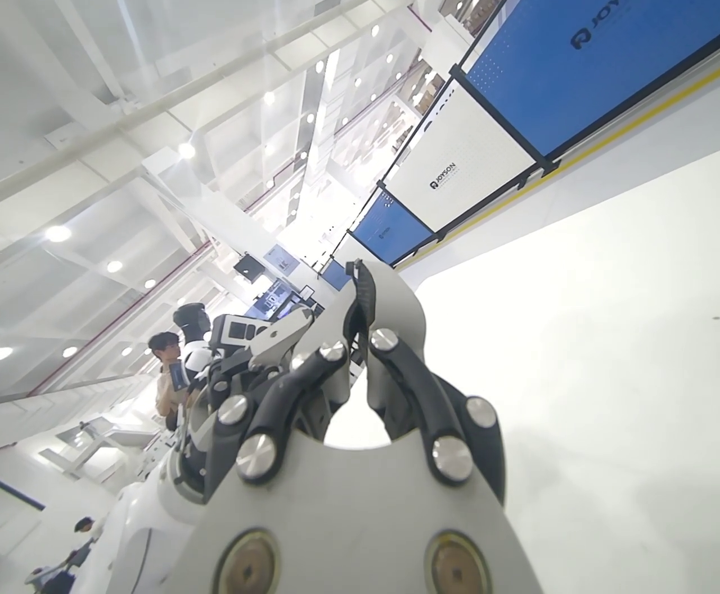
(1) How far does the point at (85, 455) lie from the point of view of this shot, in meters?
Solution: 3.656 meters
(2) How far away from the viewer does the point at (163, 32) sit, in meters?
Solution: 2.741 meters
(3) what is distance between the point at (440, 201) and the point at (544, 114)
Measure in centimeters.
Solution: 119.5 centimeters
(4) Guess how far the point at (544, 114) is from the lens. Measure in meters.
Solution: 1.870 meters
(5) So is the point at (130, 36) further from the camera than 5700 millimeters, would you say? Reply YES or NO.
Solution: NO
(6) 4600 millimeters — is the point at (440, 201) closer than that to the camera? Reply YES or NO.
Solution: YES
